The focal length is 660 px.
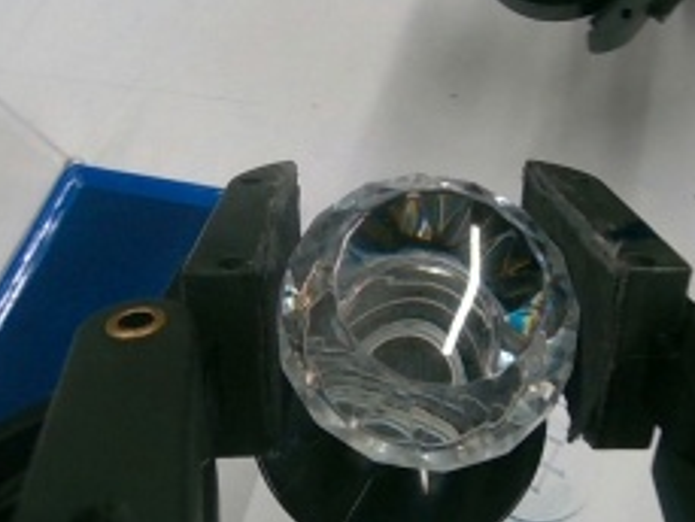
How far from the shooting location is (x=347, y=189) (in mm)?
258

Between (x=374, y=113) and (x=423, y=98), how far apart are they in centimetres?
2.2

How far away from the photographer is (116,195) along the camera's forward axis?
0.251 m

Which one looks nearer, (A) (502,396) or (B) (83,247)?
(A) (502,396)

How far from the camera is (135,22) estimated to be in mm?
324

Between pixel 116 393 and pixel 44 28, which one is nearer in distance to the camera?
pixel 116 393

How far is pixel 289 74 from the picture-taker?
0.964 ft

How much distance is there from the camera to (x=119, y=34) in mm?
320

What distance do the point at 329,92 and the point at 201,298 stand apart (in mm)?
220

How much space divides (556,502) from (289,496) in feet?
0.407

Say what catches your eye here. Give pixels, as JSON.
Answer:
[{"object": "faceted glass stamp", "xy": [426, 317]}]

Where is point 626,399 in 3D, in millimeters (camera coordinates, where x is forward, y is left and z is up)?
(81, -35, -17)

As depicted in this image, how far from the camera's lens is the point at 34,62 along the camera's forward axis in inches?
12.49

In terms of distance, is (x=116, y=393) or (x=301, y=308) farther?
(x=301, y=308)

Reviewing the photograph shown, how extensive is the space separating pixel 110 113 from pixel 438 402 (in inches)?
10.12

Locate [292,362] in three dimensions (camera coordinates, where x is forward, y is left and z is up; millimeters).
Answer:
(83, 7, -13)

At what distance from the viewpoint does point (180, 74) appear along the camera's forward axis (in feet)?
0.989

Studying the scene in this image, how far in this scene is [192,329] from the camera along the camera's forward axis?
78 millimetres
